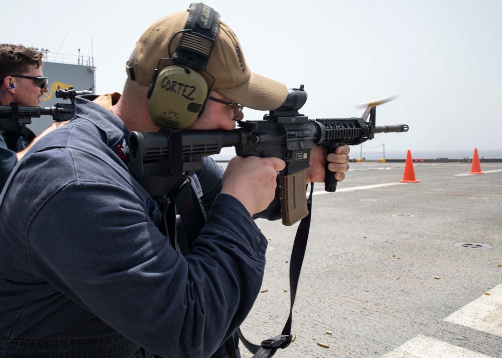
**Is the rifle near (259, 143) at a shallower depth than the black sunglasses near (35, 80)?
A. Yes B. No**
A.

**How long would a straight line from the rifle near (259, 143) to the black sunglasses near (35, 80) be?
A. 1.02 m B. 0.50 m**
A.

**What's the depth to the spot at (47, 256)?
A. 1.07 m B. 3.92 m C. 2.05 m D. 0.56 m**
A.

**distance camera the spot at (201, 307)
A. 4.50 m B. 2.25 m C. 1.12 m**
C.

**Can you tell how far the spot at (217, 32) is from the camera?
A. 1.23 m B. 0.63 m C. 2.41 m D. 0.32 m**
A.

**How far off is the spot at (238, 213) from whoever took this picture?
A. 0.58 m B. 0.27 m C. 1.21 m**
C.

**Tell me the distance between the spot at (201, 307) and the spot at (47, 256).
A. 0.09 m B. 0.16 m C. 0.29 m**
C.

